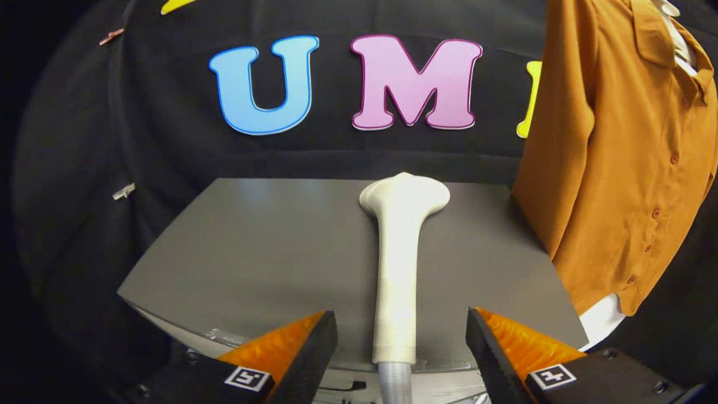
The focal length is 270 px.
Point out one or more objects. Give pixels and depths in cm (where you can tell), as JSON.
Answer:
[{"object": "white hanger", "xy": [681, 47]}, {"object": "black cloth wall", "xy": [169, 135]}, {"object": "grey table", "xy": [260, 259], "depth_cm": 29.6}, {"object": "orange-brown button shirt", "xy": [620, 144], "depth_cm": 18.8}]

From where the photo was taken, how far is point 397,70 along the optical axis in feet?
2.124

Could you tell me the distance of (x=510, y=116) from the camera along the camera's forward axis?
2.392ft

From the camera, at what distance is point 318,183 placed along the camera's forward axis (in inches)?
17.47

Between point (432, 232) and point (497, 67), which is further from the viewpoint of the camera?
point (497, 67)

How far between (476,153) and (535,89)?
0.341 m

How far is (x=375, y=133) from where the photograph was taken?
2.474ft

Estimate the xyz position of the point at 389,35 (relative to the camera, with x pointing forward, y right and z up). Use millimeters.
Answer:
(587, 60, 510)

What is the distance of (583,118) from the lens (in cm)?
18.7

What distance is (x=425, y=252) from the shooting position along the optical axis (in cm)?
29.6

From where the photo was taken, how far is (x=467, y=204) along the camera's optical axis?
14.61 inches

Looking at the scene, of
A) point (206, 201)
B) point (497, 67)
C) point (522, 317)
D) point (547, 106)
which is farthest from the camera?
point (497, 67)

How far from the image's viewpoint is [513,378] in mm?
62

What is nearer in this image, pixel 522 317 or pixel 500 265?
pixel 522 317

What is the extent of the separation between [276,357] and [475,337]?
9.7cm

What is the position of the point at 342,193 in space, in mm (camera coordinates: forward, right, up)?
(412, -26, 15)

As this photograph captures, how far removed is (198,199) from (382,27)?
64.2 cm

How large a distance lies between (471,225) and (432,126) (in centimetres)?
51.6
